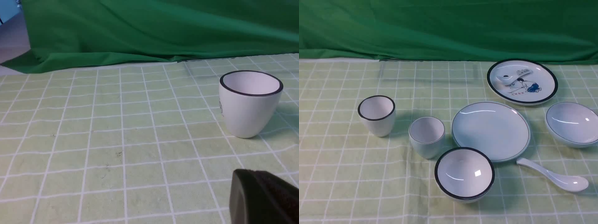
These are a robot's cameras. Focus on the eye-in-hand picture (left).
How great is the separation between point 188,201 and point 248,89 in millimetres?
183

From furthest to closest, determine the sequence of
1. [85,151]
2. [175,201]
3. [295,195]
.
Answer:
[85,151] > [175,201] > [295,195]

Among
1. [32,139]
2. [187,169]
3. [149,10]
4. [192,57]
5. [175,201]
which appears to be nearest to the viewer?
[175,201]

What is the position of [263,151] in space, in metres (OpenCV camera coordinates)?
(0.145, 0.051, 0.358)

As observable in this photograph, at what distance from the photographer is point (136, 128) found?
0.41 m

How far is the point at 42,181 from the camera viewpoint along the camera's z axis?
32.6 centimetres

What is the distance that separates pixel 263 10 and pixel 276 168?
0.40m

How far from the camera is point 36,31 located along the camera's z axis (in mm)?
595

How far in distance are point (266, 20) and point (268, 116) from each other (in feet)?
1.13

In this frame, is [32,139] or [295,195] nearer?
[295,195]

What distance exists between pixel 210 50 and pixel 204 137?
302mm

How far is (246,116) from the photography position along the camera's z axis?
350 mm

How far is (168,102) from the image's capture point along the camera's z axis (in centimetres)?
47.2

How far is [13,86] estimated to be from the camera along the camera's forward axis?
0.55 metres

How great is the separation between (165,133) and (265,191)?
0.30 metres

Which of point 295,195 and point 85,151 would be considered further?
point 85,151

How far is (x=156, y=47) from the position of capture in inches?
24.39

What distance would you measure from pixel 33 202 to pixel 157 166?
0.14 metres

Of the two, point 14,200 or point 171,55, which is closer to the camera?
point 14,200

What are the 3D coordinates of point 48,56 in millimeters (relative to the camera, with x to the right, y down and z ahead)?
(-216, -119, 601)

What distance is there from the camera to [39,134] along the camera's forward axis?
0.41 meters

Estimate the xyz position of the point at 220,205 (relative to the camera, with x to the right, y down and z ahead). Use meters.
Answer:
(0.073, 0.096, 0.290)

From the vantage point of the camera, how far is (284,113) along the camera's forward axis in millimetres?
432
